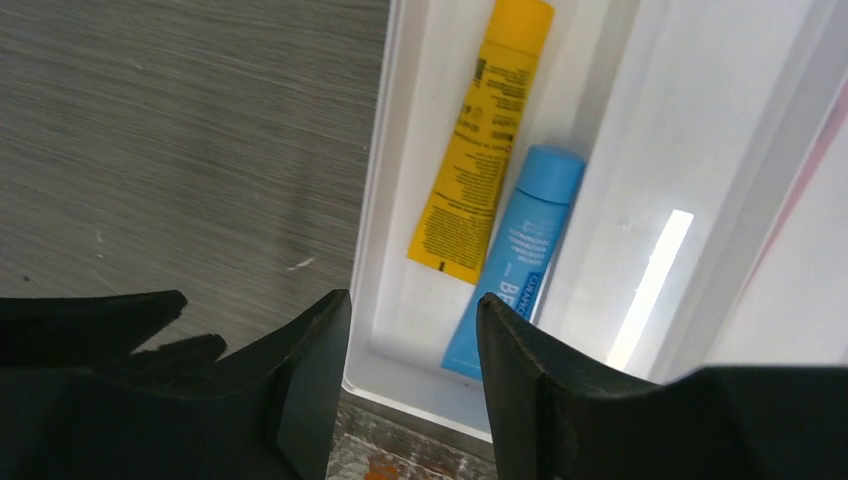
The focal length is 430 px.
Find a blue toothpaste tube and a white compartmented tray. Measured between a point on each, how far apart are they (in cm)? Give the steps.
Blue toothpaste tube: at (540, 204), depth: about 21.9 cm
White compartmented tray: at (684, 87), depth: about 20.7 cm
Gap in the image plane: about 8.7 cm
Depth gap = 21.9 - 20.7 = 1.2 cm
Total distance = sqrt(gap in the image plane^2 + depth gap^2) = sqrt(8.7^2 + 1.2^2) = 8.8 cm
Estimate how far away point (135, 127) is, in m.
0.309
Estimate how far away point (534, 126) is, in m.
0.232
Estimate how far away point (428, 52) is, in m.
0.238
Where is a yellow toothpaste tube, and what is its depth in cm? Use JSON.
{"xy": [449, 245], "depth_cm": 25.4}
